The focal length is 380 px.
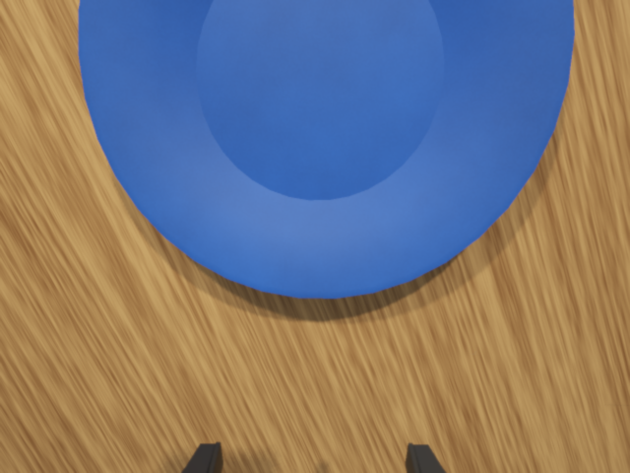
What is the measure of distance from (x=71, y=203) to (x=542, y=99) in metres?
0.203

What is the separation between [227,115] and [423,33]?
0.084 metres

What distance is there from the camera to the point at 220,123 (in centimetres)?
16.0

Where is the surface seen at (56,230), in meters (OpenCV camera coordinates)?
(-0.124, -0.003, 0.182)

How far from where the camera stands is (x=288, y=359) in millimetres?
188

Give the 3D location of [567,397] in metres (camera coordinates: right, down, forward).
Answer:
(0.120, 0.077, 0.180)

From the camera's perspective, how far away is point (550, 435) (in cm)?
18.5

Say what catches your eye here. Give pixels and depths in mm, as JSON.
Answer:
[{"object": "plate", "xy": [324, 127], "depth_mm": 157}]

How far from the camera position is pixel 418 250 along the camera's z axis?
0.495ft

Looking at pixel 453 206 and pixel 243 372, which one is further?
pixel 243 372

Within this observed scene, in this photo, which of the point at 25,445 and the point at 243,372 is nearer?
the point at 243,372

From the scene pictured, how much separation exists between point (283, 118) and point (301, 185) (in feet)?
0.094

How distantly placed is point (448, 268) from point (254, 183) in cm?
9.4

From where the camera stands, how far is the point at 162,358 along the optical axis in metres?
0.193

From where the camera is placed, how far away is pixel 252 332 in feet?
0.610

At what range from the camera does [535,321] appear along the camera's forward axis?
173 millimetres

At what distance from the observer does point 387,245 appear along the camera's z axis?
155 millimetres

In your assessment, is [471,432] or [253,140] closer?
[253,140]
